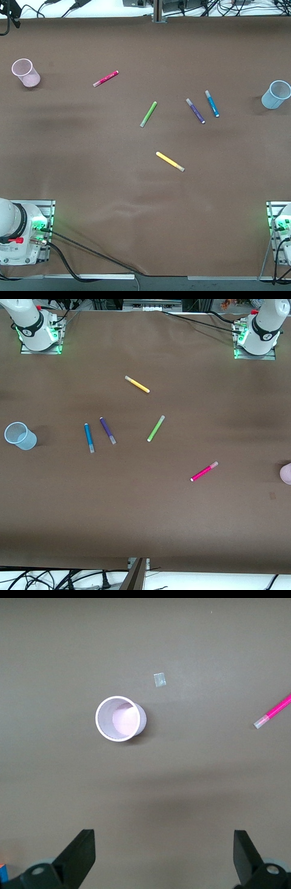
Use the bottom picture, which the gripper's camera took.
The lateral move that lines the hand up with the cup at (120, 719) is 5.2 in to the left.
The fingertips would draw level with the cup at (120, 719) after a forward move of 15.8 in.
